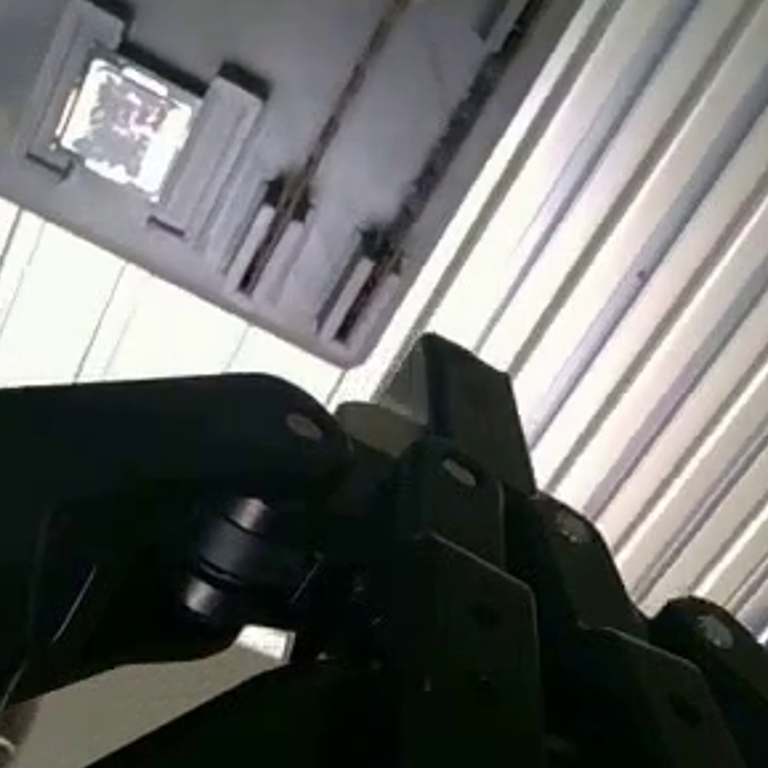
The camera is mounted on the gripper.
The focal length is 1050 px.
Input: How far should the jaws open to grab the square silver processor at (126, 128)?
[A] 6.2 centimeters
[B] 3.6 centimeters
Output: [B]
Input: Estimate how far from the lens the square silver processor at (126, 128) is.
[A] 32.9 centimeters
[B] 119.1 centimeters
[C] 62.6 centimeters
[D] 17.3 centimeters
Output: [A]
